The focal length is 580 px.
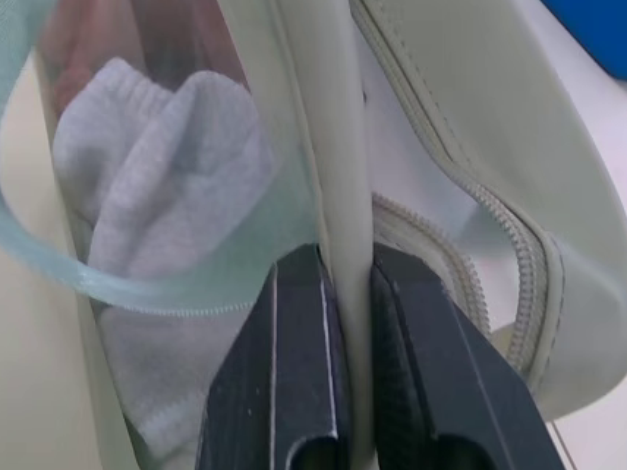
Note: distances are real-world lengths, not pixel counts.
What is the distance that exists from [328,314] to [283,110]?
0.107 ft

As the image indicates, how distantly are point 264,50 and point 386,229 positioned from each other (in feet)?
0.116

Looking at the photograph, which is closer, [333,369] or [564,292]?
[333,369]

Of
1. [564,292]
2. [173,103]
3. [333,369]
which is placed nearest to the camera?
[333,369]

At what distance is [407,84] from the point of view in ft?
0.433

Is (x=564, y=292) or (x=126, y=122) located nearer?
(x=564, y=292)

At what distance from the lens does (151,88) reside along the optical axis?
0.173 m

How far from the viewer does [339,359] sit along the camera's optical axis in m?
0.066

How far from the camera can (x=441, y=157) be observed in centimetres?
12.9

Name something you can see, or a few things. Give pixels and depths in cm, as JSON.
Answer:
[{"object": "white sock", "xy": [164, 136], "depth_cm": 17.1}]

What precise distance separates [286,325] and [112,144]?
13.3 centimetres

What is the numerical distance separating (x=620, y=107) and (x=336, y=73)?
465 millimetres

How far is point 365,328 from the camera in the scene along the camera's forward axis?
0.256 feet

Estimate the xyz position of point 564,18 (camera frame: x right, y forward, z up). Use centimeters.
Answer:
(19.4, 45.5, 16.8)

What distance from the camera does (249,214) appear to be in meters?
0.108

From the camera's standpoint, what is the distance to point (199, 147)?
0.172 meters

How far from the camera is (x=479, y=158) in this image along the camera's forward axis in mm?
127

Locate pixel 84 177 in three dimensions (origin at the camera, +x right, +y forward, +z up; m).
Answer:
(-0.074, 0.184, 0.019)
